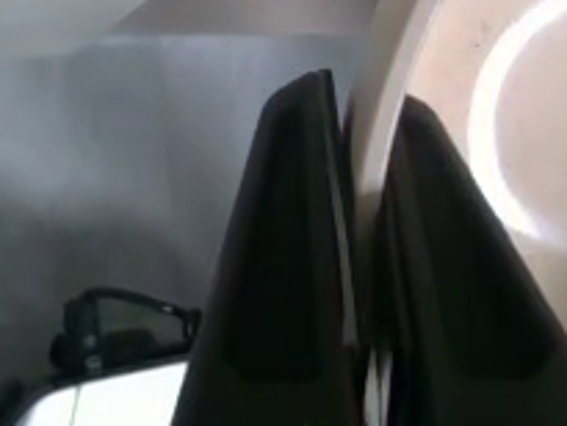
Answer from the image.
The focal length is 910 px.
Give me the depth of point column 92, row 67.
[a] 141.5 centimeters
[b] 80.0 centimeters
[b] 80.0 centimeters
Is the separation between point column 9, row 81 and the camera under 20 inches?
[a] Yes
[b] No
[b] No
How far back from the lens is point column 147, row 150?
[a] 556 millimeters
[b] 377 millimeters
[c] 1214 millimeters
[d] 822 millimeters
[d] 822 millimeters
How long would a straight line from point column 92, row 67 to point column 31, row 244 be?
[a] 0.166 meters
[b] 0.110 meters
[a] 0.166 meters
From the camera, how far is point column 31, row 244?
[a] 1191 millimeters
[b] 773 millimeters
[b] 773 millimeters
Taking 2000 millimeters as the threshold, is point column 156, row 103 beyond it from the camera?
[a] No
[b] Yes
[a] No
